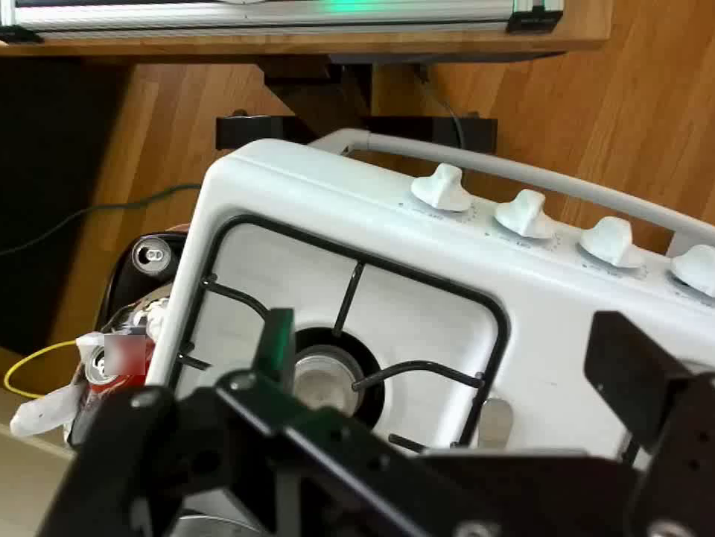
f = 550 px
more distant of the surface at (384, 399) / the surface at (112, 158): surface at (112, 158)
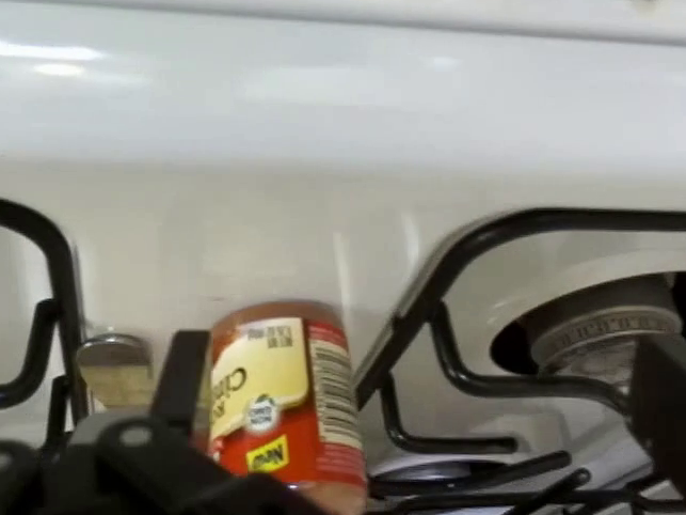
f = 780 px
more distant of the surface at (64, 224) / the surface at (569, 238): surface at (569, 238)
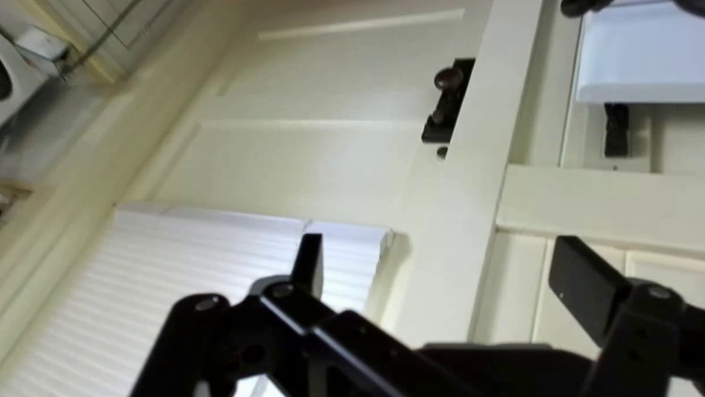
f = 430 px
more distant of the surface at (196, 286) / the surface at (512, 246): surface at (196, 286)
